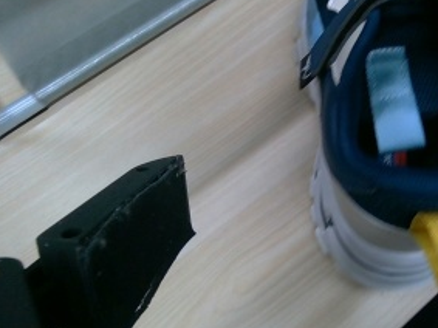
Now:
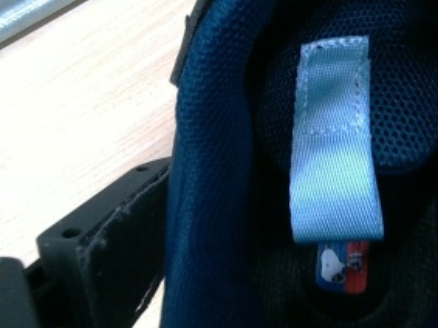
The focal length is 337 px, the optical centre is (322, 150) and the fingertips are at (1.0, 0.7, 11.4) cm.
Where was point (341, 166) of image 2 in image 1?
[401, 113]
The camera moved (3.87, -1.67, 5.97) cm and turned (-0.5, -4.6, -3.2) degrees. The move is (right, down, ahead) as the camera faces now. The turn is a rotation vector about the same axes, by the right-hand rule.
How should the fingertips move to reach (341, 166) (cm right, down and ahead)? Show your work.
Same point in image 1: (401, 113)
Lens distortion: small
Without the rotation = (401, 113) rotated by (0.5, 4.6, 3.2) degrees = (432, 114)
Parallax in x = 432 - 341 = 91 px
Pixels from centre = 432 - 322 = 110 px
Depth = (focal length * move right - pixels from centre * move ahead) / parallax = (337 * 3.87 - 110 * 5.97) / 91 = (1304.19 - 656.7) / 91 = 647.49 / 91 = 7.1 cm
Right of the camera = (x - centre x) * depth / focal length = (341 - 322) * 7.1 / 337 = 0.4 cm
Down from the camera = (y - centre y) * depth / focal length = (166 - 150) * 7.1 / 337 = 0.3 cm
From the fingertips = (right, down, depth) - fingertips = (0.4, 0.3, 7.1) - (1.0, 0.7, 11.4) = (-0.6, -0.4, -4.3) cm
If I closed now, would that point be between the fingertips? maybe
